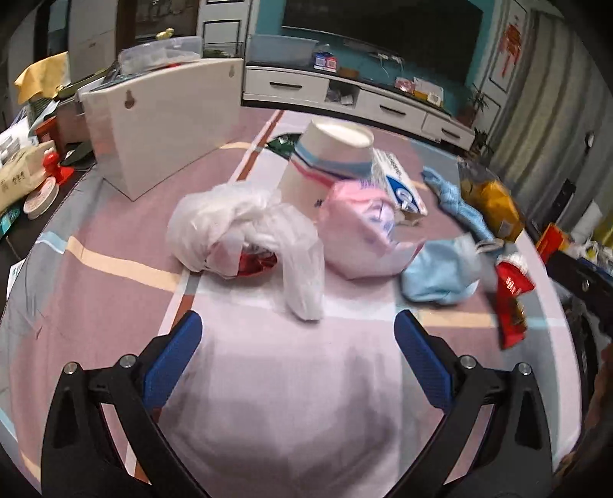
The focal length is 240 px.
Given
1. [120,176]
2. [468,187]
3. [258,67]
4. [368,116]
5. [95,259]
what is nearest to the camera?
[95,259]

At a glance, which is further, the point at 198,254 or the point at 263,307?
the point at 263,307

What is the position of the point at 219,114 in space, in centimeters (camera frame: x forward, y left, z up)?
(25.1, 9.8, 16.7)

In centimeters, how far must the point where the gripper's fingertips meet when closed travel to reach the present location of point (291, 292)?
1.3

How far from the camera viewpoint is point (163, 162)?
212 mm

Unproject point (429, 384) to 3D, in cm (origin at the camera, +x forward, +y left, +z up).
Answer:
(6.9, -5.0, -5.2)

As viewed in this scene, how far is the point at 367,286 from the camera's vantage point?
17.6 centimetres

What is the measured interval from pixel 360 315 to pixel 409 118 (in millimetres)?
1990

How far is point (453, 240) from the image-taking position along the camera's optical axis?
15.6cm

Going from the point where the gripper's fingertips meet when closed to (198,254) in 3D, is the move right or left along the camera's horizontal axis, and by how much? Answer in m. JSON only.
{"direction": "left", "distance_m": 0.059}

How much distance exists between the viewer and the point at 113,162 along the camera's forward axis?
0.169m

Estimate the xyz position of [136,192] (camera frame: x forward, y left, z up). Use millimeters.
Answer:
(197, 166, 57)

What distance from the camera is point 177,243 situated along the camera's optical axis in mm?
129

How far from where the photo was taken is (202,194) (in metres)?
0.131

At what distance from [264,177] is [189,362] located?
199 mm

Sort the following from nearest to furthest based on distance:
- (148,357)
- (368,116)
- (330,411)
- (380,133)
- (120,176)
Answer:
1. (148,357)
2. (330,411)
3. (120,176)
4. (380,133)
5. (368,116)

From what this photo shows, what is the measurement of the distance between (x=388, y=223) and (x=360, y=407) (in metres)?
0.116

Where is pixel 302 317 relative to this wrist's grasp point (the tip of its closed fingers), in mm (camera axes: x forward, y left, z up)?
(14, -3, -10)

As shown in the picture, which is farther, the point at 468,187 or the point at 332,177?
the point at 468,187

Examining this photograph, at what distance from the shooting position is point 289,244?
135mm

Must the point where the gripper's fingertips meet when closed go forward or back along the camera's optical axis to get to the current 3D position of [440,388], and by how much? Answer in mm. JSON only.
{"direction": "back", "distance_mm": 71}

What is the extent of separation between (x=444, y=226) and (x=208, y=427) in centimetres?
30.4

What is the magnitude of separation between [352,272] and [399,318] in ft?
0.203

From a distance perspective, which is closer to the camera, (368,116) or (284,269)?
(284,269)

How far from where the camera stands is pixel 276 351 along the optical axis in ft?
0.441

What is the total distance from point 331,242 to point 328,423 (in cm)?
11.4

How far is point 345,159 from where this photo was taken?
0.160 metres
